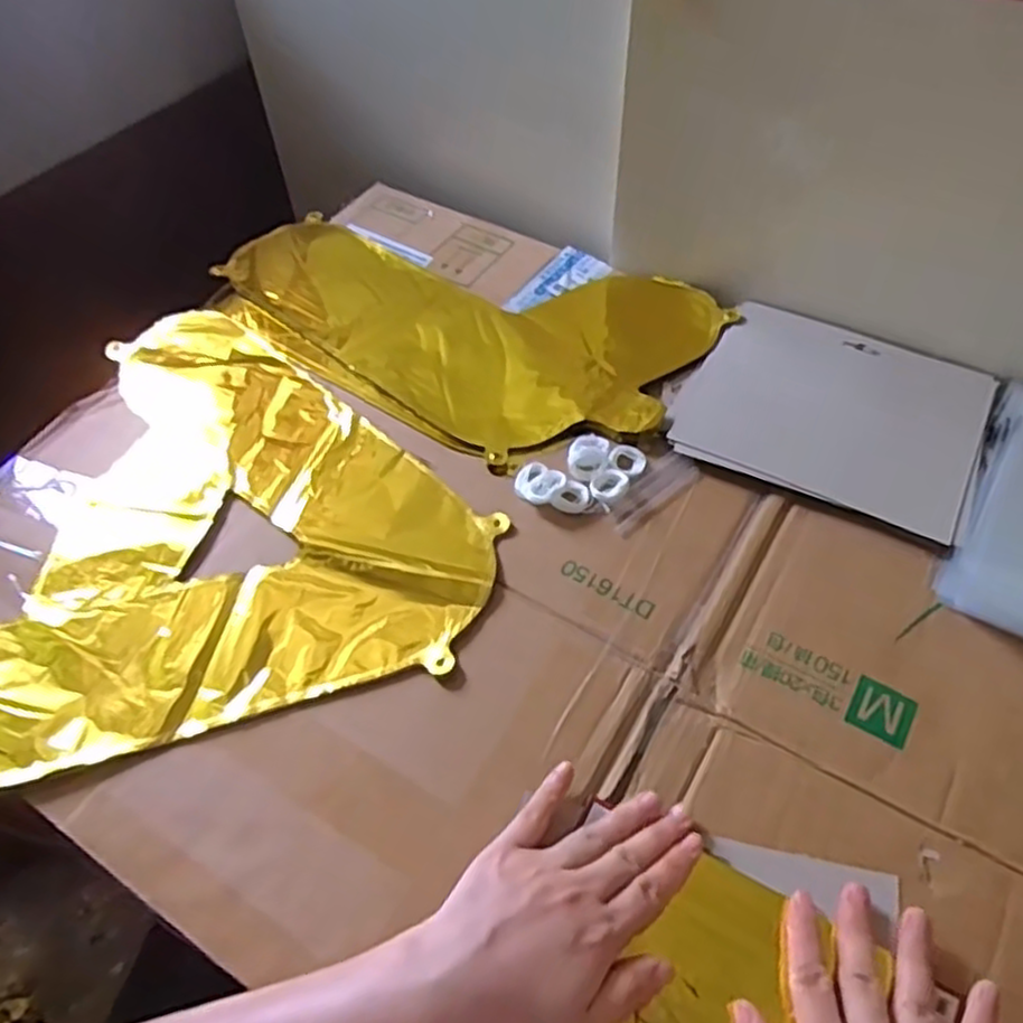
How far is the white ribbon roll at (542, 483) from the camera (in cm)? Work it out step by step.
Edge pixels: (517, 472), (554, 491)
Actual size ≈ 2.9 cm
Size in pixels = √((554 − 517)² + (491 − 472)²) = 42 px
Focal length ≈ 800 px
Distance from the camera = focal length × actual size ÷ size in pixels = 800 × 2.9 ÷ 42 = 55.2 cm
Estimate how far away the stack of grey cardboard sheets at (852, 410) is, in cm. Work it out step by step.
Edge pixels: (687, 378), (972, 473)
Actual size ≈ 21.9 cm
Size in pixels = √((972 − 687)² + (473 − 378)²) = 300 px
Distance from the camera = focal length × actual size ÷ size in pixels = 800 × 21.9 ÷ 300 = 58.4 cm
